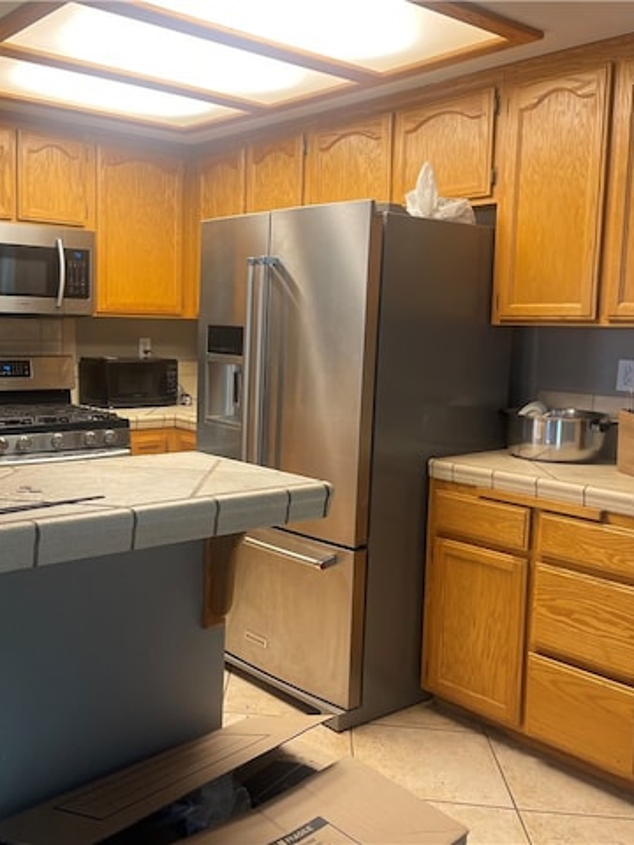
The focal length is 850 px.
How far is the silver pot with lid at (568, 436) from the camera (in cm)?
282.9
